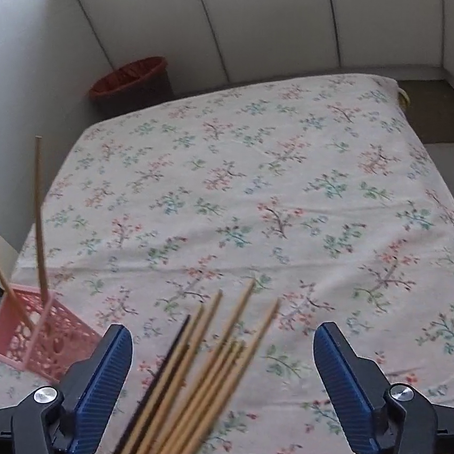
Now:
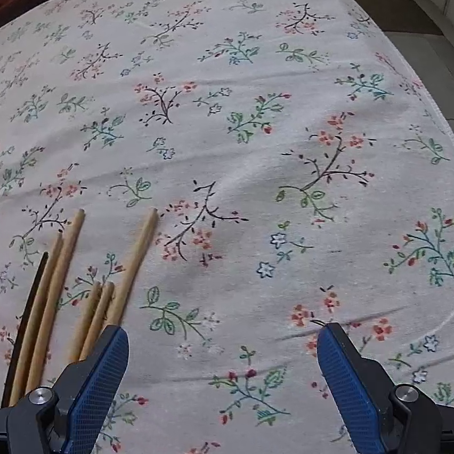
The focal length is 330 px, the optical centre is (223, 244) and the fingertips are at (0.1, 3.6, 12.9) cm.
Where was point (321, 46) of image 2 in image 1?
[388, 185]
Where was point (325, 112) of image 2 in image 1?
[388, 239]
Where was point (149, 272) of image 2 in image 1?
[269, 336]
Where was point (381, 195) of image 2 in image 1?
[418, 296]
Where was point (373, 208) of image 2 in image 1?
[412, 304]
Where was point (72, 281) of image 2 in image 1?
[209, 336]
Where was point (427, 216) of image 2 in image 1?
[447, 309]
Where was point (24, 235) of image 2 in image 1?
[169, 300]
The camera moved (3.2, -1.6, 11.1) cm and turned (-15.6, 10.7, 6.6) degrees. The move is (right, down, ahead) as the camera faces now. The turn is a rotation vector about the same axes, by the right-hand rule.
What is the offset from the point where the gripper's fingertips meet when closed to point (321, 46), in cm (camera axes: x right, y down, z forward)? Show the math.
Match in image 1: (388, 185)
Lens distortion: too large to triangulate
Depth by eye ≈ 22.7 cm
Right of the camera ≈ 8.0 cm
Down from the camera ≈ -16.3 cm
From the fingertips = (right, down, depth) - fingertips = (8.0, -16.3, 22.7) - (0.1, 3.6, 12.9) = (7.9, -19.9, 9.8) cm
Between the fingers? no
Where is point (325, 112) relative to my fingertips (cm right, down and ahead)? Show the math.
Match in image 1: (388, 239)
Lens distortion: too large to triangulate
Depth by eye ≈ 20.1 cm
Right of the camera ≈ 6.8 cm
Down from the camera ≈ -8.8 cm
From the fingertips = (right, down, depth) - fingertips = (6.8, -8.8, 20.1) - (0.1, 3.6, 12.9) = (6.7, -12.4, 7.2) cm
Between the fingers? no
